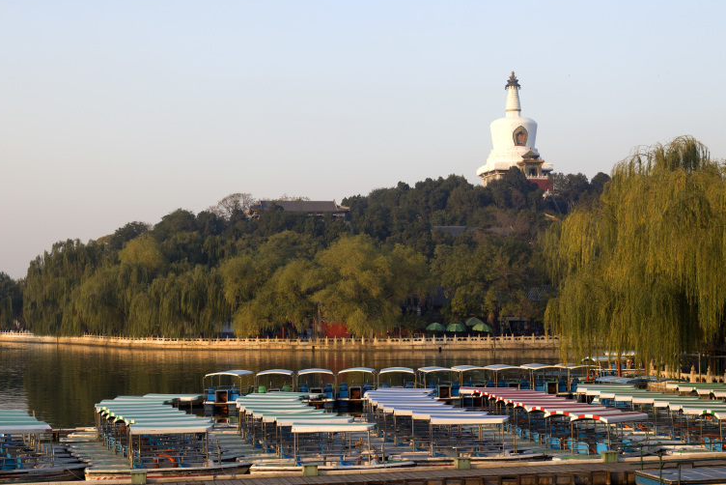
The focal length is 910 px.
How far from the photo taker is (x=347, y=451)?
26232 millimetres

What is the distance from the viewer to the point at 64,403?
4232 cm

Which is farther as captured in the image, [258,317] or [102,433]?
[258,317]

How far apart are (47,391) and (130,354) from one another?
98.9 feet

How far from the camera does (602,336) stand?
36.3m

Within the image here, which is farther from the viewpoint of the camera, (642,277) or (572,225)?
(572,225)

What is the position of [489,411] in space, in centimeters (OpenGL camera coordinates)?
(457, -607, -3278)

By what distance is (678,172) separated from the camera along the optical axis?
3470 cm

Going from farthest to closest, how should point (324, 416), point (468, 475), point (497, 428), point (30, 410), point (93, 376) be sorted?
point (93, 376), point (30, 410), point (497, 428), point (324, 416), point (468, 475)

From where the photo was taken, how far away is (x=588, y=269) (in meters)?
38.9

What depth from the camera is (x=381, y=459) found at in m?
24.6

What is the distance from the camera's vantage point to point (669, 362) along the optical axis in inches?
1294

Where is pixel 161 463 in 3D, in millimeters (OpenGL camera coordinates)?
(-5354, -5870, -24203)

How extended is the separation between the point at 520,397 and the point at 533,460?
6.14m

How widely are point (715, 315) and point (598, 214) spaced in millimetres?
10813

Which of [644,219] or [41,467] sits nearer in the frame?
[41,467]

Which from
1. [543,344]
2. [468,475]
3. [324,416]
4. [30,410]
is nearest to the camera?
[468,475]

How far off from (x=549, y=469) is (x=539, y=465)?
0.60 m

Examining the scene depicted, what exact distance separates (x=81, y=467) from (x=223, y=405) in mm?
12308

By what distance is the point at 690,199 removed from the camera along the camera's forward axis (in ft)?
107

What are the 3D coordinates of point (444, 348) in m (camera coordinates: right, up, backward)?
(6.90, -8.95, -77.11)

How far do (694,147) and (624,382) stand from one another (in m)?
10.4

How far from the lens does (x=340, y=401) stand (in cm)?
3621
